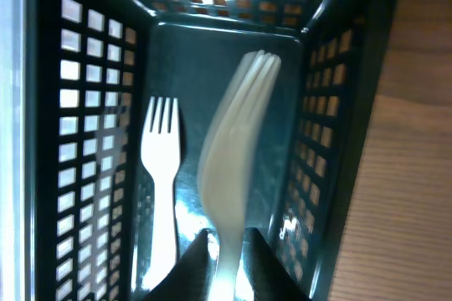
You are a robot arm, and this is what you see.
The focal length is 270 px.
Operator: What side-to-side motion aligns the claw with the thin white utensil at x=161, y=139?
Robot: 46 mm to the left.
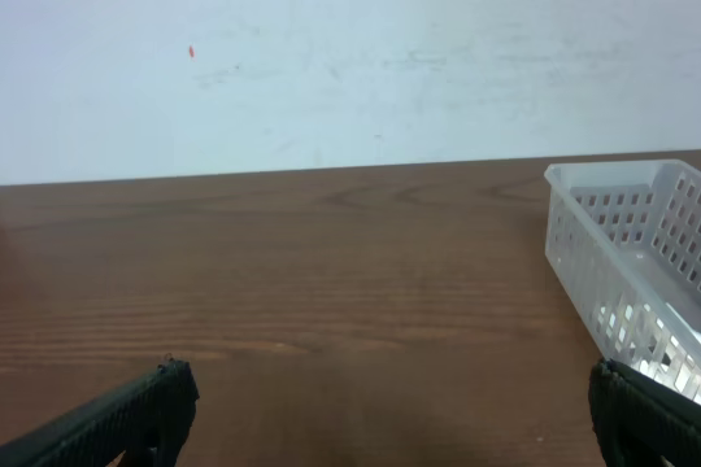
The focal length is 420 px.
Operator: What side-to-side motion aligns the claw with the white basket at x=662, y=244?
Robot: 258 mm to the right.
